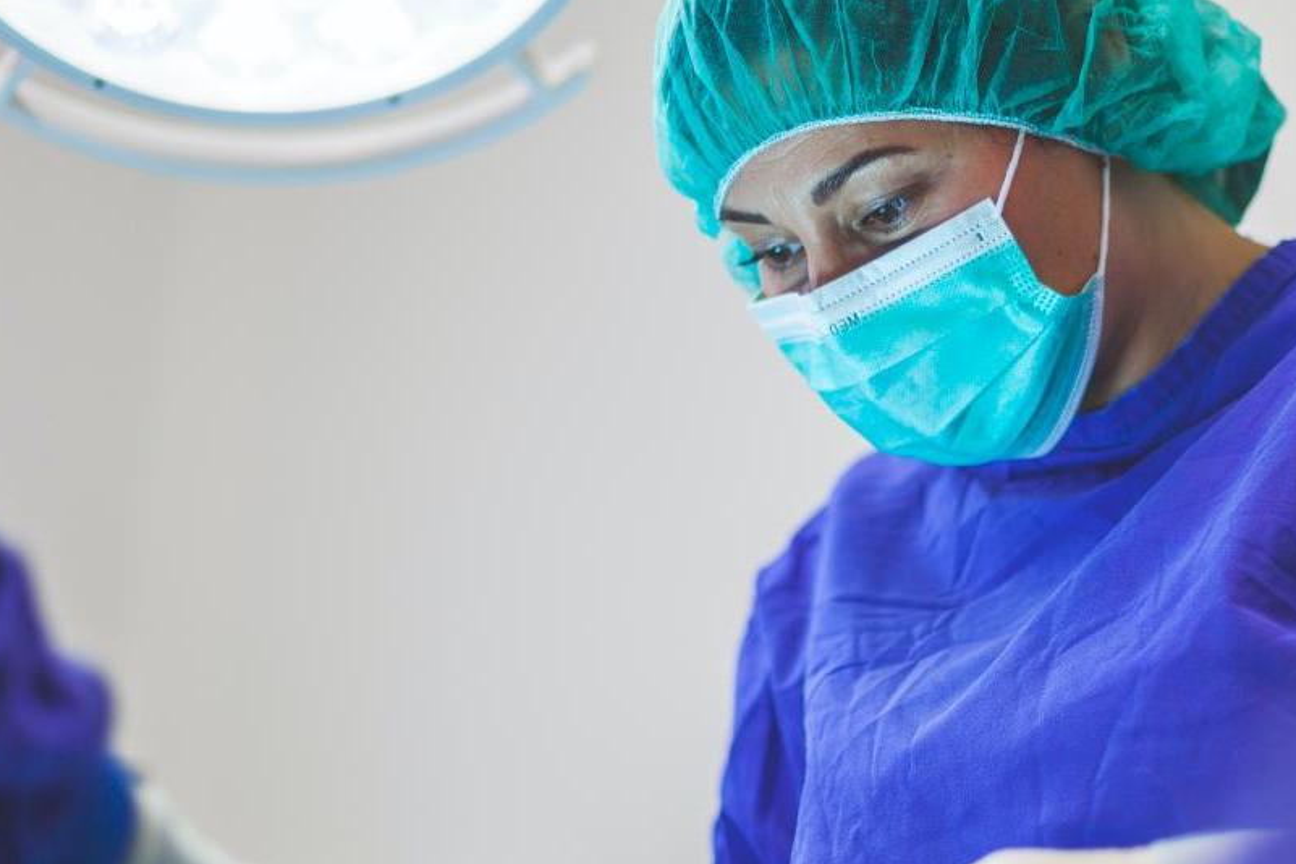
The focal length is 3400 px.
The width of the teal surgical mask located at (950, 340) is 16 centimeters.
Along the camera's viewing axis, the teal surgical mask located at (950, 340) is 171 centimeters out.
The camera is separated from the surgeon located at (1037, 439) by 173 centimeters.
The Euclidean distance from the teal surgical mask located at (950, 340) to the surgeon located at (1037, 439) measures 7 centimeters.
